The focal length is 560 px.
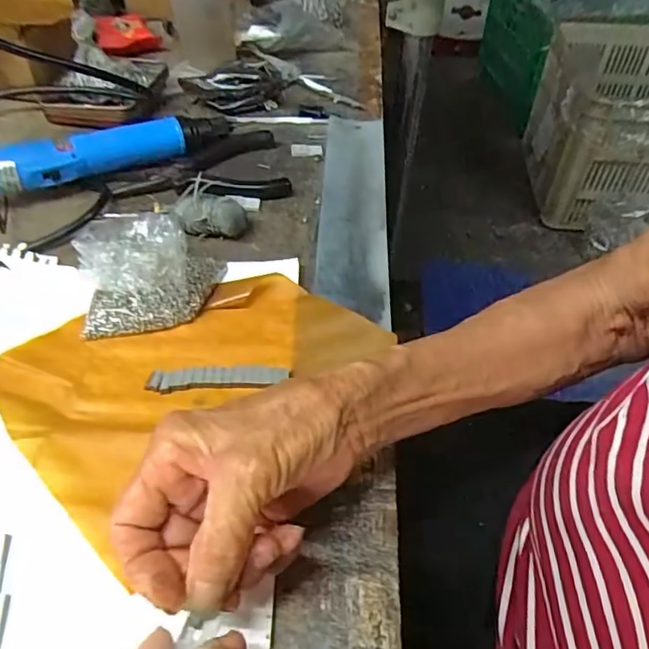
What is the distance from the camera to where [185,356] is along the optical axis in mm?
352

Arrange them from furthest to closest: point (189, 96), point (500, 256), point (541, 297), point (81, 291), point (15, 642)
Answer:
point (500, 256) > point (189, 96) > point (81, 291) > point (541, 297) > point (15, 642)

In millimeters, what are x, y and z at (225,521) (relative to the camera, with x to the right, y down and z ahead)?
(-36, 71, 204)

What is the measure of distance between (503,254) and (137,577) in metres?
1.447

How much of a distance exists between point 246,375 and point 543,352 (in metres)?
0.169

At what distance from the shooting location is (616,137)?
4.425 ft

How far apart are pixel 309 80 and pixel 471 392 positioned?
464 millimetres

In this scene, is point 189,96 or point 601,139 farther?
point 601,139

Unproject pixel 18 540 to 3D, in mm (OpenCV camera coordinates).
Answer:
(-146, 103, 268)

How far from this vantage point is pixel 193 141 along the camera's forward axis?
0.506 metres

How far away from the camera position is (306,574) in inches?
10.43

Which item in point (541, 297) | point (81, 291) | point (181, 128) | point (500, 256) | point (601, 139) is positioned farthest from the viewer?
point (500, 256)

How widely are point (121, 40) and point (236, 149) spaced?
0.930ft

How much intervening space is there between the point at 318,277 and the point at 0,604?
25.6 cm

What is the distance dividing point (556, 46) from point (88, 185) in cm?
152.6

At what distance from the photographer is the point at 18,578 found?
10.18 inches

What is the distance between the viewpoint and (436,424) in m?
0.286

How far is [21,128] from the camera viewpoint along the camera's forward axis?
587mm

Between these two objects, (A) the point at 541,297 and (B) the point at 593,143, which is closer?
(A) the point at 541,297

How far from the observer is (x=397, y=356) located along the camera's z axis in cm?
26.6

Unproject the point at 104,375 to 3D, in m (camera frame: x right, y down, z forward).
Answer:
(-0.134, 0.031, 0.342)

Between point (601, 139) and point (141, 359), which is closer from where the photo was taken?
point (141, 359)

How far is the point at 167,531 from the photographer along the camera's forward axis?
23.7cm
